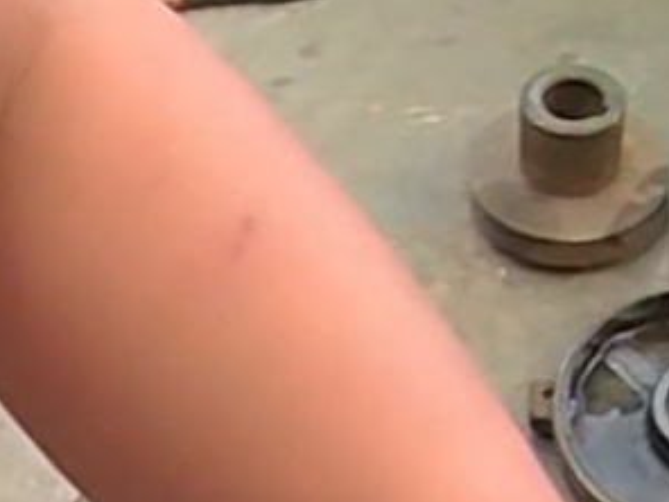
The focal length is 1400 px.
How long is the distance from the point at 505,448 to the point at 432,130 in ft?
1.797

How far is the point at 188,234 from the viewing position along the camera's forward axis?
0.921 ft

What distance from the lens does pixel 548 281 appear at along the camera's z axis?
2.458ft

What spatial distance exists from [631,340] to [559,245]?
0.210 ft

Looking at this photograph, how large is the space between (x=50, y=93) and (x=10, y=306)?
0.045 meters

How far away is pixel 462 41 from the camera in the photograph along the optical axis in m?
0.886

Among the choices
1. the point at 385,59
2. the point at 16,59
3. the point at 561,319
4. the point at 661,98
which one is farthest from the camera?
the point at 385,59

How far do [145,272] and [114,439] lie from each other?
4.0 centimetres

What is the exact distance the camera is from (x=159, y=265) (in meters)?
0.282

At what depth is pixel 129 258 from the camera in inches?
11.10

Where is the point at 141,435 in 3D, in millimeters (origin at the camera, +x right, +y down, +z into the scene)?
(-39, 38, 293)

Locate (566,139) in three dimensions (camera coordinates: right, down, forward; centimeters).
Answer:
(12.1, -5.8, 72.4)

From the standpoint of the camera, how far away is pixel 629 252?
2.433ft

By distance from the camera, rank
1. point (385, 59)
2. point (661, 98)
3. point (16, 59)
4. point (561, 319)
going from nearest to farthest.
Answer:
point (16, 59) < point (561, 319) < point (661, 98) < point (385, 59)

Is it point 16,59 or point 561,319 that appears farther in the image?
point 561,319

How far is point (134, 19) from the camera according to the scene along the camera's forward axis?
28.8 centimetres

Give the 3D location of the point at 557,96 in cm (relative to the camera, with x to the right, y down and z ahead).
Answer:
(11.7, -8.1, 73.1)

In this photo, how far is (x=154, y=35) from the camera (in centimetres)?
28.8

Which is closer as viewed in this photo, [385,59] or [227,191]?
[227,191]

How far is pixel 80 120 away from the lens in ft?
0.911

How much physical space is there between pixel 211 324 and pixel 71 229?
33 mm

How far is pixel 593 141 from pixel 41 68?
48.4 centimetres
